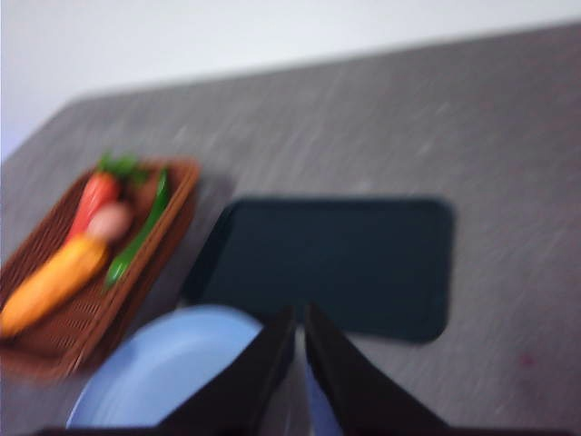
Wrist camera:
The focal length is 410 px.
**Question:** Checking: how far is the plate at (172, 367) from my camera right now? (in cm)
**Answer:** 38.8 centimetres.

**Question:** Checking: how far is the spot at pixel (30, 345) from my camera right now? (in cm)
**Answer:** 44.8 centimetres.

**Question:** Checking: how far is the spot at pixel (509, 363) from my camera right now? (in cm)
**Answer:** 30.3 centimetres.

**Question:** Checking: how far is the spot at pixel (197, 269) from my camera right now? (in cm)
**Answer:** 45.5 centimetres.

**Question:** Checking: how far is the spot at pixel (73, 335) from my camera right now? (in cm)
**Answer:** 44.0 centimetres.

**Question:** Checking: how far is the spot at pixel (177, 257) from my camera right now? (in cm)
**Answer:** 48.6 centimetres.

